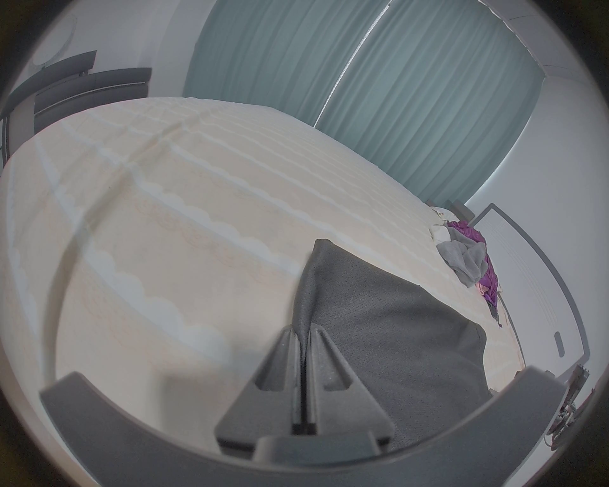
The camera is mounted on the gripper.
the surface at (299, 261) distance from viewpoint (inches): 6
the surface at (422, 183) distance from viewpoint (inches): 52
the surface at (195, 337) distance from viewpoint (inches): 3
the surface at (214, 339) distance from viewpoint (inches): 3
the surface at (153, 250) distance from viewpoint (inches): 3
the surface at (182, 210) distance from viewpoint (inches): 5
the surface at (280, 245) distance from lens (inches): 6
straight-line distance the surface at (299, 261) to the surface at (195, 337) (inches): 4
